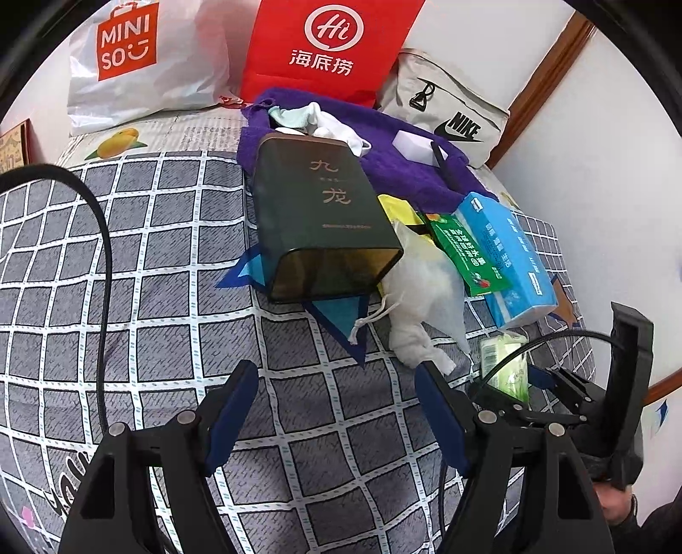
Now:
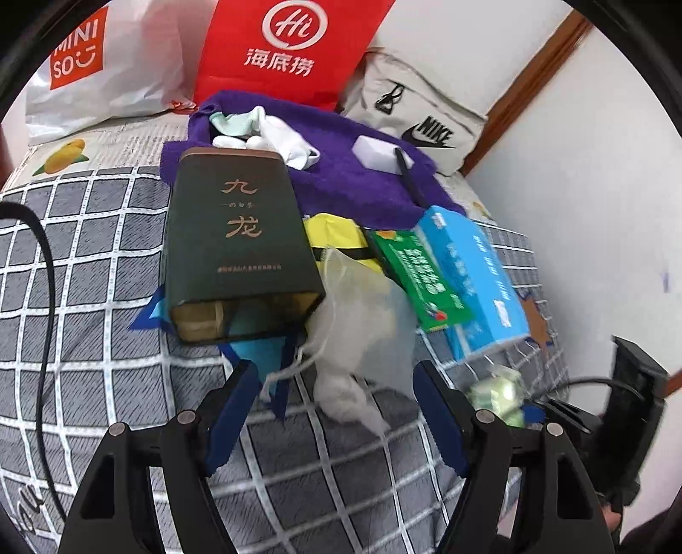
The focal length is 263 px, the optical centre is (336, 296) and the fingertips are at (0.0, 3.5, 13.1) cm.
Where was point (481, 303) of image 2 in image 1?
[518, 274]
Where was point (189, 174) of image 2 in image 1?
[275, 154]
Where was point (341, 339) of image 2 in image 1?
[412, 293]
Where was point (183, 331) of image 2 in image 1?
[274, 287]
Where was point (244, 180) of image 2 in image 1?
[325, 161]
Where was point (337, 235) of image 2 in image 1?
[396, 213]
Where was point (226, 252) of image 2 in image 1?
[326, 214]
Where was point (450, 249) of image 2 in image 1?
[488, 228]
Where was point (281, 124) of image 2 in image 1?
[333, 118]
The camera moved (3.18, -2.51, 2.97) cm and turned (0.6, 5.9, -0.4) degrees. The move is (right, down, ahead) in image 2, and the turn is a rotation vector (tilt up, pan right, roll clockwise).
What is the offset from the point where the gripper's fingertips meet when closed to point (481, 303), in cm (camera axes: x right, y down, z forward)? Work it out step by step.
Match in image 1: (518, 274)
Lens distortion: too large to triangulate
Depth ≈ 20.6 cm
Right of the camera ≈ 12.9 cm
Down from the camera ≈ 0.6 cm
From the fingertips = (right, down, depth) - fingertips = (12.9, 0.6, 20.6) - (0.0, 3.5, 13.1) = (12.9, -2.9, 7.5) cm
Between the fingers? no
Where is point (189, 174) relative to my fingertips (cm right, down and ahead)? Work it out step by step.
Match in image 1: (275, 154)
Lens distortion: too large to triangulate
Depth ≈ 12.8 cm
Right of the camera ≈ -8.8 cm
Down from the camera ≈ -7.4 cm
From the fingertips = (right, down, depth) - fingertips = (-8.8, -7.4, 12.8) - (0.0, 3.5, 13.1) = (-8.8, -10.9, -0.3) cm
Between the fingers? no
